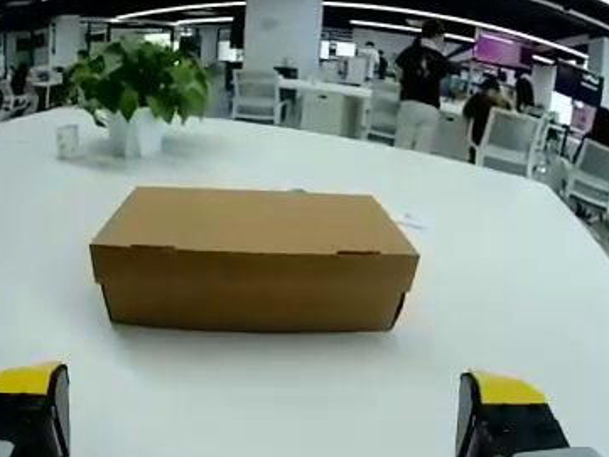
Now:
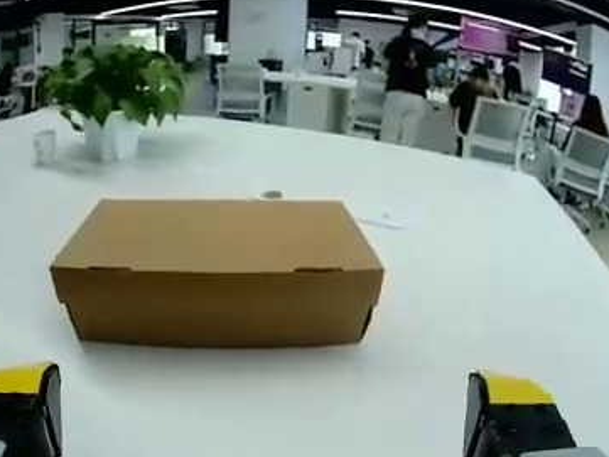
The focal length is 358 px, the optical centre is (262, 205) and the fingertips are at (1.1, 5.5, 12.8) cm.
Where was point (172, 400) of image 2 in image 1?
[207, 383]
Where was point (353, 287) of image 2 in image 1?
[389, 272]
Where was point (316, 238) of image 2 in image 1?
[352, 225]
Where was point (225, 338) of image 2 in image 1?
[260, 322]
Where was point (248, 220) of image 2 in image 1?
[287, 207]
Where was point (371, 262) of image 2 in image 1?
[407, 248]
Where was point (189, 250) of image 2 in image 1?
[231, 232]
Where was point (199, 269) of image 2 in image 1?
[243, 249]
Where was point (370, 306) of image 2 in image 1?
[403, 292]
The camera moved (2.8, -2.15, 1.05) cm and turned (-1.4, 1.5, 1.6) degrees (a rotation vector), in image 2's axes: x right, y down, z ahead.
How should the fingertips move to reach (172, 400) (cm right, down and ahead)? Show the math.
Same point in image 1: (207, 383)
Lens distortion: too large to triangulate
Estimated depth ≈ 26.5 cm
Right of the camera ≈ -7.6 cm
Down from the camera ≈ 16.5 cm
Offset = (right, down, depth) − fingertips = (-7.6, 16.5, 26.5) − (1.1, 5.5, 12.8) = (-8.7, 11.0, 13.7) cm
Between the fingers? no
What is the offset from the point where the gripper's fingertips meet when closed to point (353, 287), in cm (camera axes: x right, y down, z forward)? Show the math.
Same point in image 1: (389, 272)
Lens distortion: small
Without the rotation = (389, 272) rotated by (1.4, -1.5, -1.6) degrees = (380, 259)
Shift in y = 259 − 287 = -28 px
Pixels from centre = 259 − 205 = 54 px
Depth = (focal length × move down − pixels from centre × move ahead) / shift = (358 × (-2.15) − 54 × 1.05) / (-28) = (-769.7 − 56.7) / (-28) = -826.4 / (-28) = 29.5 cm
Right of the camera ≈ 7.8 cm
Down from the camera ≈ 7.0 cm
Offset = (right, down, depth) − fingertips = (7.8, 7.0, 29.5) − (1.1, 5.5, 12.8) = (6.7, 1.5, 16.7) cm
Between the fingers? no
